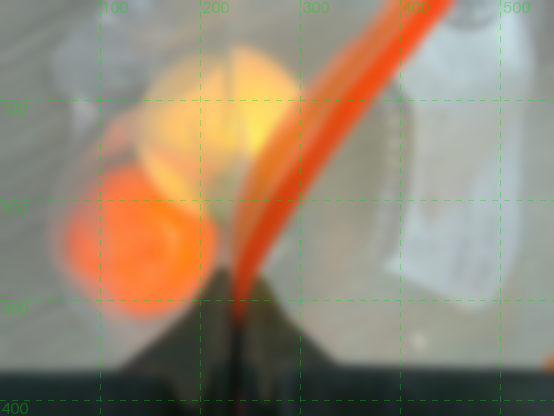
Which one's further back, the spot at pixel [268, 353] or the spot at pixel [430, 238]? spot at pixel [430, 238]
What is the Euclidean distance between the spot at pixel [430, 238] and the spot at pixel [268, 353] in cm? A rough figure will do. 25
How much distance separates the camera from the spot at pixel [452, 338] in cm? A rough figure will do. 33
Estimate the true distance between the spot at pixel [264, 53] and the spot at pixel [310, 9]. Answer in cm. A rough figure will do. 4
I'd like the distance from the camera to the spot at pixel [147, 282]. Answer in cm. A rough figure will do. 31
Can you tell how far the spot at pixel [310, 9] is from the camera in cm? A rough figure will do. 32
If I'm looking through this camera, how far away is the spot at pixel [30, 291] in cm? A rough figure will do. 33
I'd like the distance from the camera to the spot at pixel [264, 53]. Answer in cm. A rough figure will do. 32
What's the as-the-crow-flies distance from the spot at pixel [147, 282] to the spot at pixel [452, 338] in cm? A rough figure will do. 18
